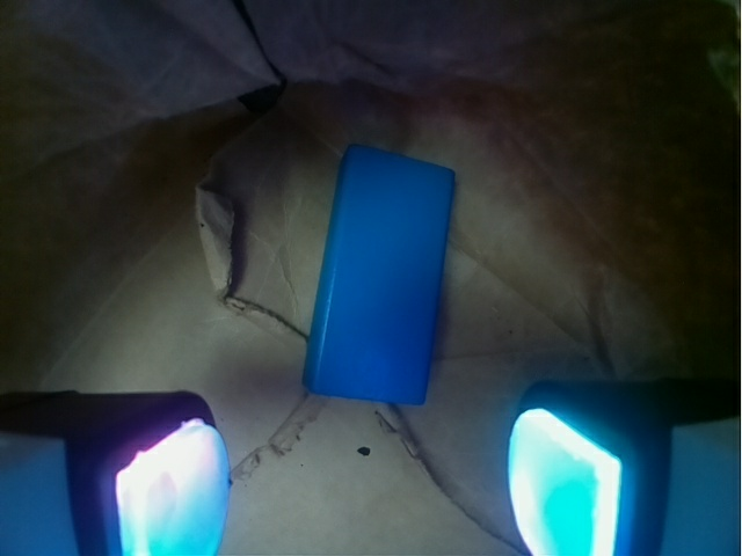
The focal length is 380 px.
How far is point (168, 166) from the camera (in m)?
0.110
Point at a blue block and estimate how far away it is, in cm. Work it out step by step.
Position in the image: (380, 273)
Opposite edges: (361, 400), (402, 157)
Size in pixels = √((402 − 361)² + (400 − 157)²) = 246 px
Real size ≈ 6.1 cm
Depth = focal length × real size / size in pixels = 380 × 6.1 / 246 = 9.4 cm
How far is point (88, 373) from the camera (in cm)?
10.7
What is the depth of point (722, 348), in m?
0.111
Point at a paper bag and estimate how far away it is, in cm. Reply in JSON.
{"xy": [557, 139], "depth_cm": 11.5}
